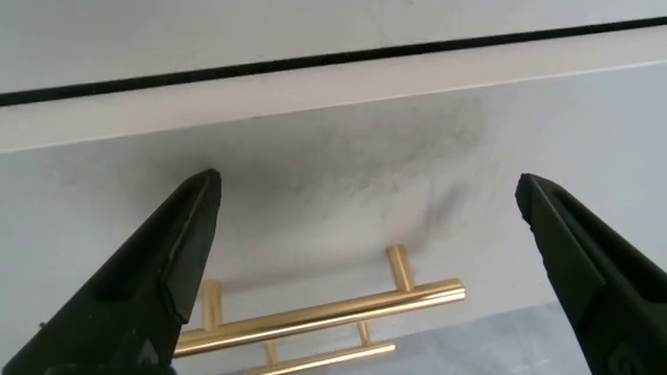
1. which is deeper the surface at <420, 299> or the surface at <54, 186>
The surface at <420, 299>.
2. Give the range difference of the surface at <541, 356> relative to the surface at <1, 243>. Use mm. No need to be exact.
Approx. 446 mm.
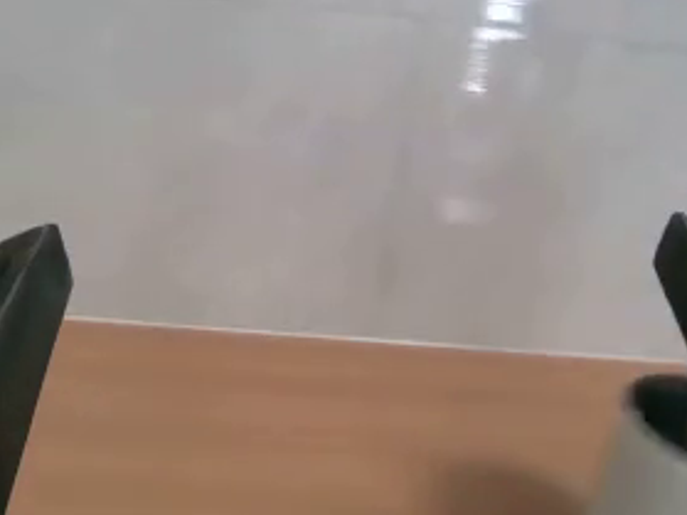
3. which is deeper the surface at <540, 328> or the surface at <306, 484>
The surface at <540, 328>.
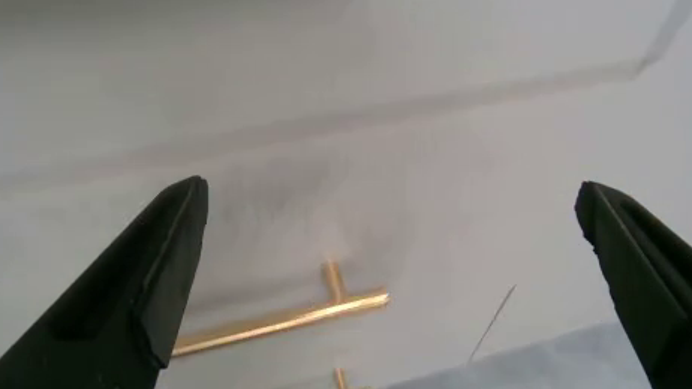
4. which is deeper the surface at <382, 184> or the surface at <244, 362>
The surface at <244, 362>.
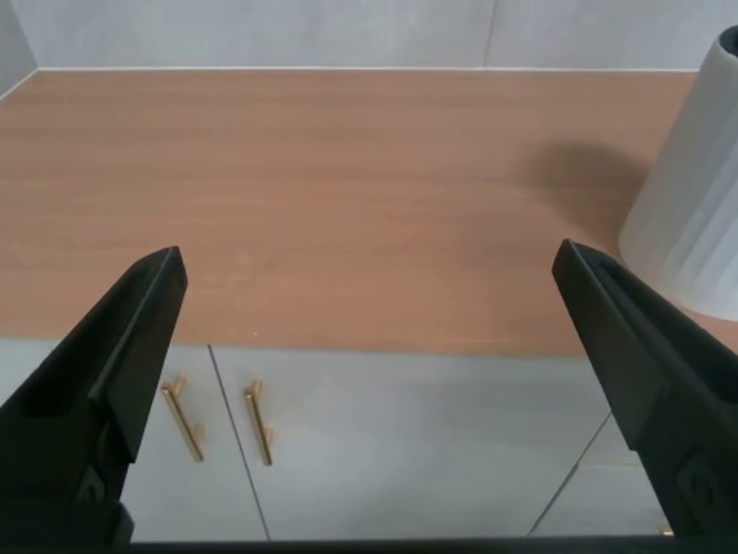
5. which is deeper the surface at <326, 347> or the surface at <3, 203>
The surface at <3, 203>.
